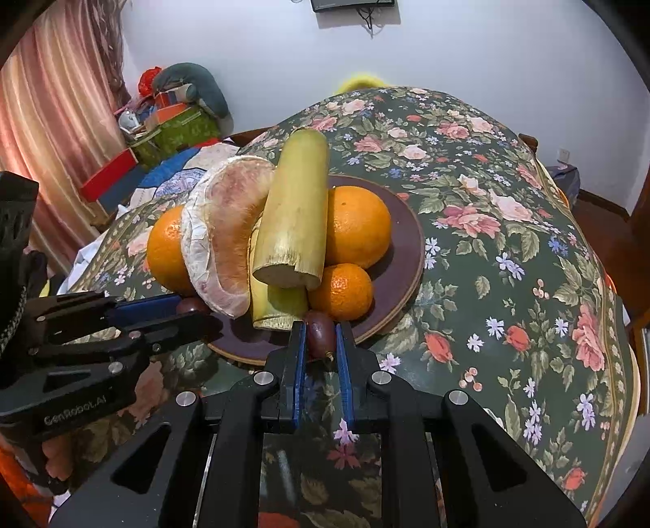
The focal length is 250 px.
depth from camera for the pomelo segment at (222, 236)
About 132 millimetres.

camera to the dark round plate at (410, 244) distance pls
About 165 millimetres.

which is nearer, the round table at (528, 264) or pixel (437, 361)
Pixel (437, 361).

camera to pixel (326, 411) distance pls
About 115 millimetres.

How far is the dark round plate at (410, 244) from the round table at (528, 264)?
About 111 millimetres.

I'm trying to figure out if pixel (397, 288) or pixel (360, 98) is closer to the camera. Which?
Pixel (397, 288).

